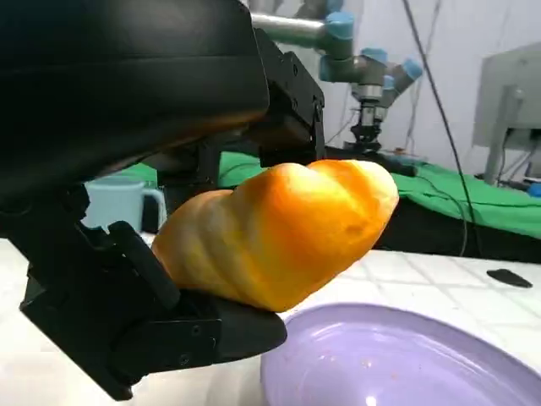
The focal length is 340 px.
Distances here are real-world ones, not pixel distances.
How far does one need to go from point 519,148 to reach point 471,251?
0.73m

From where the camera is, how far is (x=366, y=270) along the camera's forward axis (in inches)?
18.32

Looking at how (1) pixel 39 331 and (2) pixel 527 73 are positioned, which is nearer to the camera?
(1) pixel 39 331

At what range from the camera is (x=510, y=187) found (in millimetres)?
1274

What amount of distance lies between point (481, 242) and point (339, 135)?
1408 millimetres

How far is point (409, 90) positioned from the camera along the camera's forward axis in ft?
5.41

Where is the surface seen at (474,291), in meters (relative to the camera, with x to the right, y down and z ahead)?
(0.265, 0.116, 0.438)

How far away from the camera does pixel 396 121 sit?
5.495 ft

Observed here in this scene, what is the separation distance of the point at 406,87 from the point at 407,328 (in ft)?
3.37

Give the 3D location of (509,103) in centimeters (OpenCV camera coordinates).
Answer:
(76.6, -33.0, 107.5)

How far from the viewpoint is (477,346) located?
10.45 inches

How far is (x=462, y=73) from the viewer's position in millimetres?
1636

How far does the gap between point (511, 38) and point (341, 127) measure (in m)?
0.90

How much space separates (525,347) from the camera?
1.040 feet

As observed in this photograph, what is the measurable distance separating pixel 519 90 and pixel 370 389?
121.8 cm

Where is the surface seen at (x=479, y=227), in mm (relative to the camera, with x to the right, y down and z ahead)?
(355, 41, 573)

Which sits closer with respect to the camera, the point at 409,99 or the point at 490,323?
the point at 490,323

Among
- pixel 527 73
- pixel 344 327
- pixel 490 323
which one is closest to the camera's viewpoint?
pixel 344 327

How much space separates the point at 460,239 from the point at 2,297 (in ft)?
2.06

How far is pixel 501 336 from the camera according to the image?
1.087ft

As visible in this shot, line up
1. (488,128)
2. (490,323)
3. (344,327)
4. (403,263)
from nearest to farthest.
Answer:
(344,327) → (490,323) → (403,263) → (488,128)

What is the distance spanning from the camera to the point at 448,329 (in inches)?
11.03
